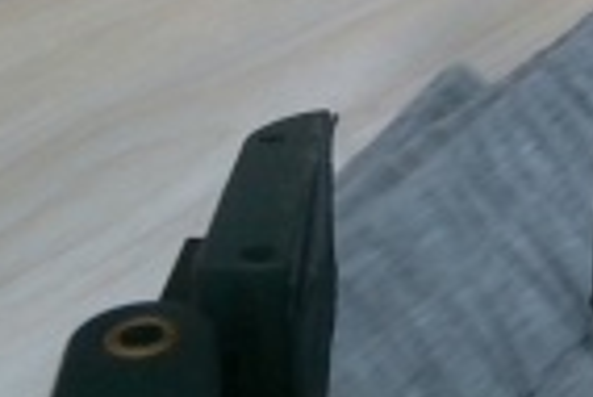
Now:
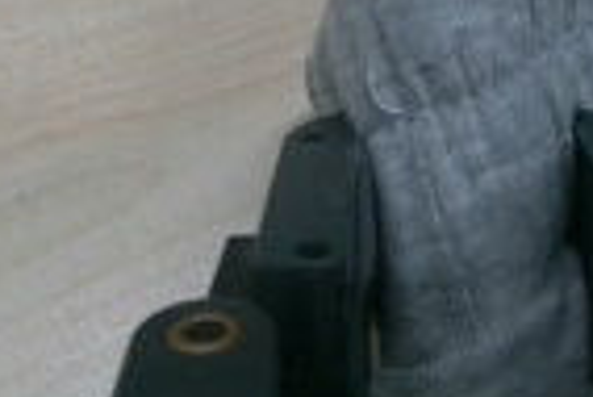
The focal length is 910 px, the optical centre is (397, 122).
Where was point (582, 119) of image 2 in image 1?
moved
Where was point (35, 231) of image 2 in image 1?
out of view
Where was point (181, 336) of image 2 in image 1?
on the gripper
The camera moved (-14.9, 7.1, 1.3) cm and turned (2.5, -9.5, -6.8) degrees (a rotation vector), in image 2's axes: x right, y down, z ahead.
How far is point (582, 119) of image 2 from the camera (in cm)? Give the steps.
Same point in image 1: it moved, so can't triangulate
Depth by eye ≈ 10.9 cm
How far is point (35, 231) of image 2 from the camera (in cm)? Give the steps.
Same point in image 1: out of view, so can't triangulate
Depth by eye ≈ 12.2 cm
